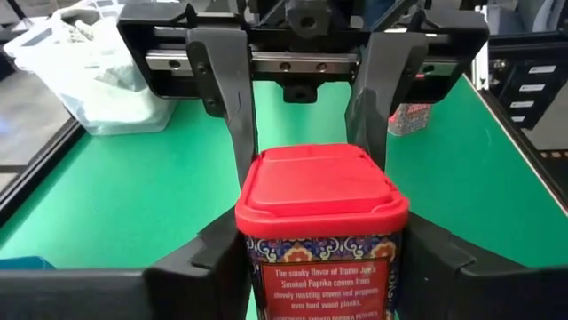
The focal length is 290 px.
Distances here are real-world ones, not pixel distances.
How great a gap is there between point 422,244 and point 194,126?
511 millimetres

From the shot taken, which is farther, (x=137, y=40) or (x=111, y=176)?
(x=111, y=176)

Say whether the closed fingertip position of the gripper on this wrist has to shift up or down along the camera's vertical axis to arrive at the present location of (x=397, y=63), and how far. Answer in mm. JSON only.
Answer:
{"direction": "up", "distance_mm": 65}

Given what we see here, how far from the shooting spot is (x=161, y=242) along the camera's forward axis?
14.22 inches

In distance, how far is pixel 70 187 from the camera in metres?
0.447

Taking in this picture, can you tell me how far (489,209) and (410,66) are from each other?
307 millimetres

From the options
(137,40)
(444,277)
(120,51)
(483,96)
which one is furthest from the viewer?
(483,96)

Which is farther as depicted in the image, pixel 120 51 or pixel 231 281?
pixel 120 51

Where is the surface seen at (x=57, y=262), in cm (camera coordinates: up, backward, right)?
(-12.3, -35.2, -28.4)

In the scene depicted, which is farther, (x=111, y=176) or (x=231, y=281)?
(x=111, y=176)

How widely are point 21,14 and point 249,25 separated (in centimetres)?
517.7

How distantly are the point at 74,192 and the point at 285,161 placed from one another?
18.49 inches

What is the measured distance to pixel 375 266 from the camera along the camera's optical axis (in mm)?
77

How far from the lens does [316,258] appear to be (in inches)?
3.03

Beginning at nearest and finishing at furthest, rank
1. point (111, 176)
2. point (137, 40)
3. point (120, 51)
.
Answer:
point (137, 40) → point (120, 51) → point (111, 176)

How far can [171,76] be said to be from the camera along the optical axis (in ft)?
0.512

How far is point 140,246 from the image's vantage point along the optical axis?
0.359 m

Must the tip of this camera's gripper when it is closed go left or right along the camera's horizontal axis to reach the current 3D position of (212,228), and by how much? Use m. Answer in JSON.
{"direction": "left", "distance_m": 0.030}

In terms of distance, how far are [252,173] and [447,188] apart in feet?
1.198

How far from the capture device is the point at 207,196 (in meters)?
0.408

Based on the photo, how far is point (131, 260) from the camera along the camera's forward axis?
13.63 inches

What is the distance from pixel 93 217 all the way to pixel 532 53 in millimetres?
875

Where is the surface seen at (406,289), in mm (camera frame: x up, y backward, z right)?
(-34, -77, 32)

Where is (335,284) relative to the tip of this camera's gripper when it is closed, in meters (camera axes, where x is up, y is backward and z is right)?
(-0.014, 0.031, 0.003)

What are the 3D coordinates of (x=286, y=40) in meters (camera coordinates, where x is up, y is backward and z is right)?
(0.063, -0.148, 0.000)

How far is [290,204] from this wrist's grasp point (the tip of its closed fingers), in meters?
0.036

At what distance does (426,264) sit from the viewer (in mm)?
67
